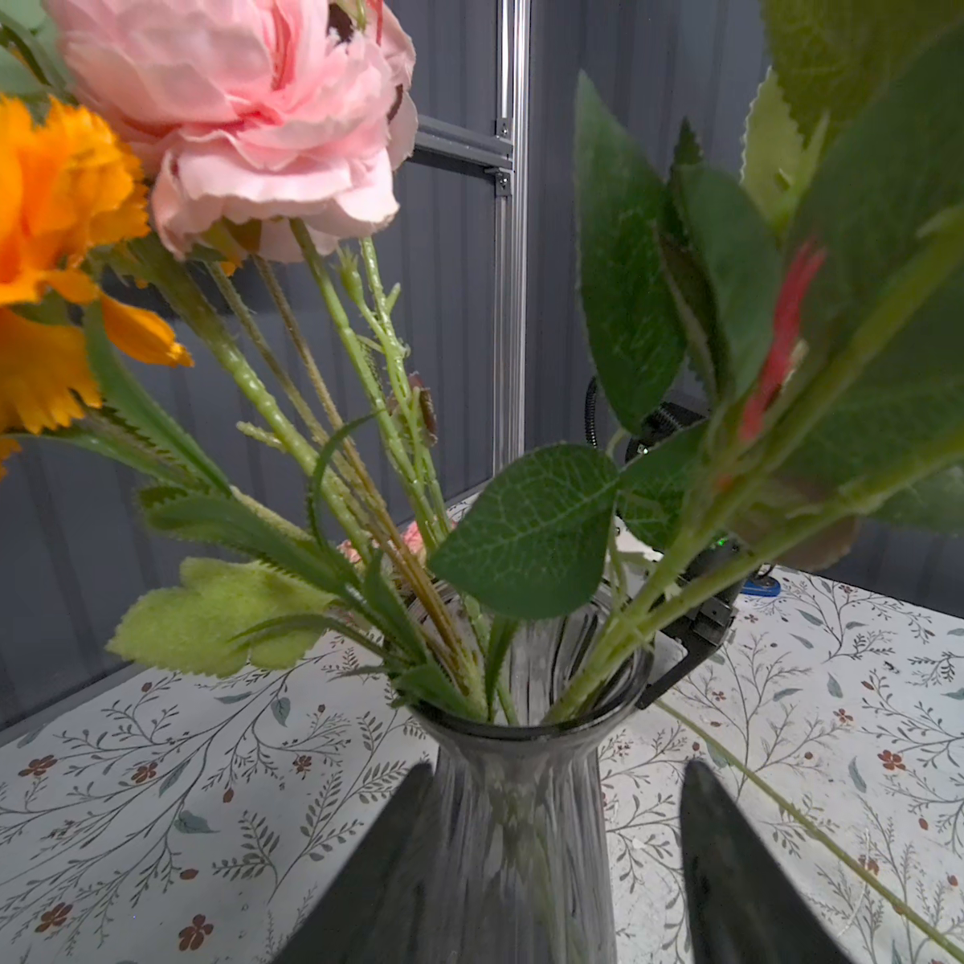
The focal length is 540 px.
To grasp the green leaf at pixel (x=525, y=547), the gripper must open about 4 centimeters.
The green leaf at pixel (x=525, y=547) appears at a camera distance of 10 centimeters.
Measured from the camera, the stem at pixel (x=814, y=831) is 36 centimeters away.
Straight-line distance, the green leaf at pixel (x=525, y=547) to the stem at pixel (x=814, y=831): 38 centimeters.
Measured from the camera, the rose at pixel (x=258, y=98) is 12 centimeters away.
